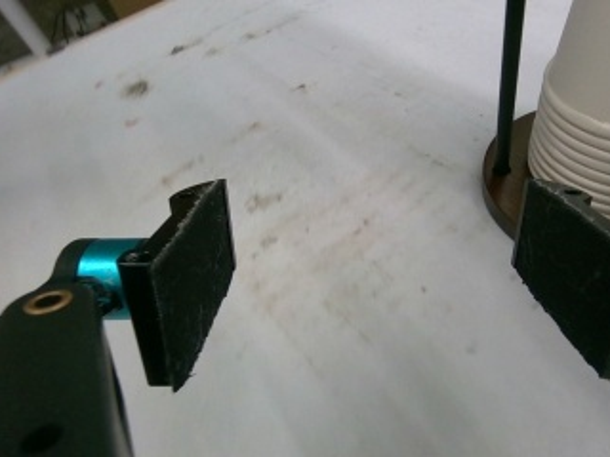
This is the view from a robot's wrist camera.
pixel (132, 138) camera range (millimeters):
317
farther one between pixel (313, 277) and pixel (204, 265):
pixel (313, 277)
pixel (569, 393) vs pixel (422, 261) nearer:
pixel (569, 393)
